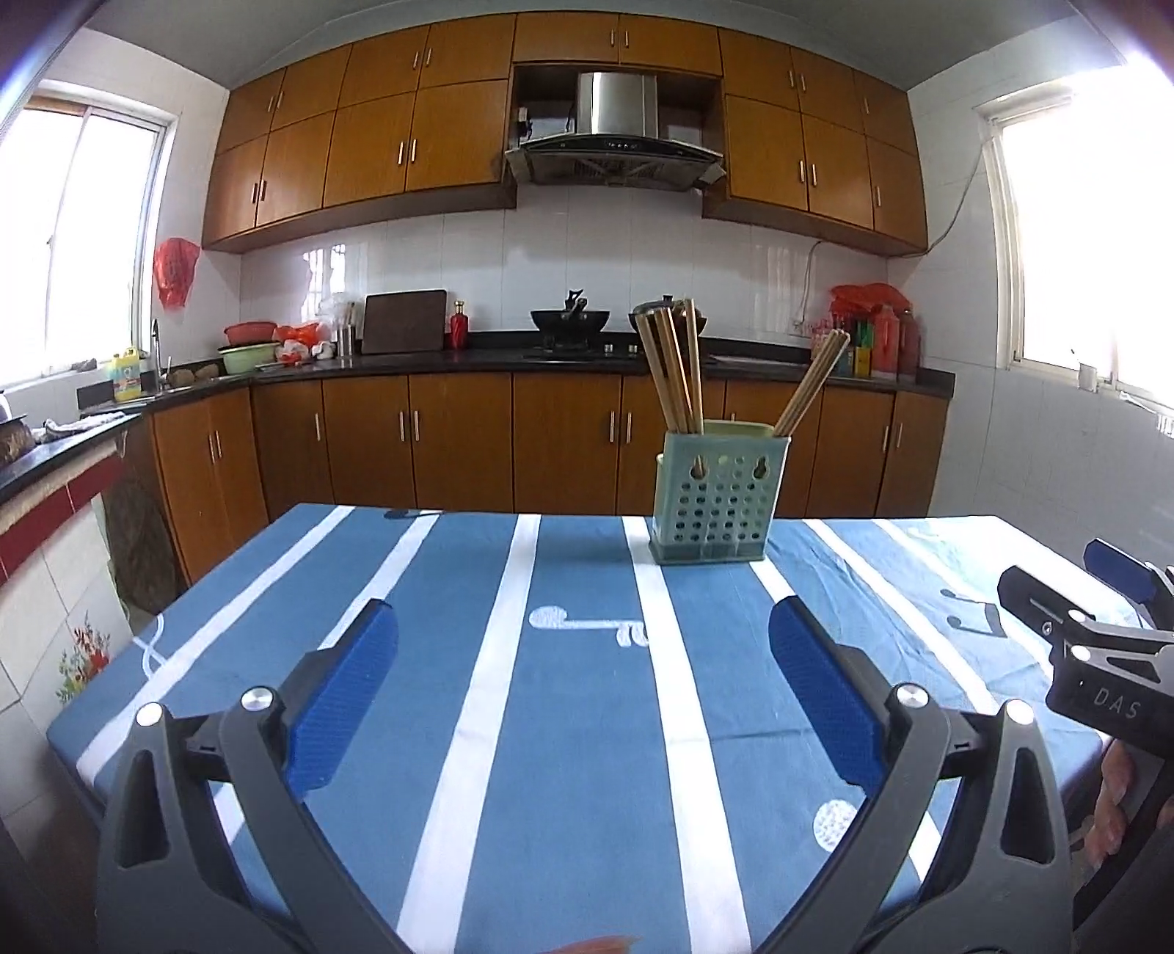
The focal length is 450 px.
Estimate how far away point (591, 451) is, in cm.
157.7
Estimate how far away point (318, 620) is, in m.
0.33
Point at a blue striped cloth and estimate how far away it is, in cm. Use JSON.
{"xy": [585, 746], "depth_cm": 23.7}
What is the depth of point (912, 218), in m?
1.46
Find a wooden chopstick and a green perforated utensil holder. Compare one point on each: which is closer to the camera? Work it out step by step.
Wooden chopstick: pixel (642, 319), depth: about 35.2 cm
Green perforated utensil holder: pixel (719, 478), depth: about 43.1 cm
Depths: 35.2 < 43.1
Answer: wooden chopstick
